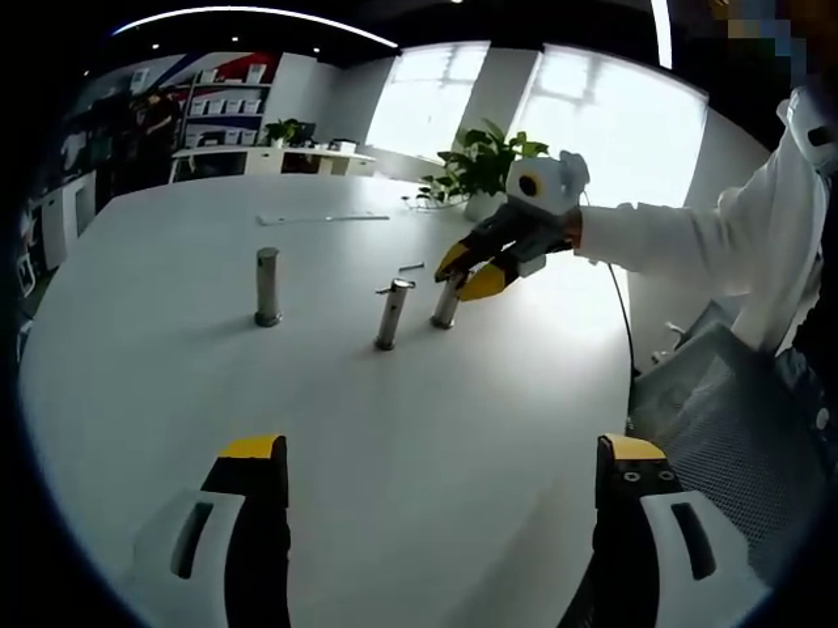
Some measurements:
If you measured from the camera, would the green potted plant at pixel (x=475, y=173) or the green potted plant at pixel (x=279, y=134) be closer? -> the green potted plant at pixel (x=475, y=173)
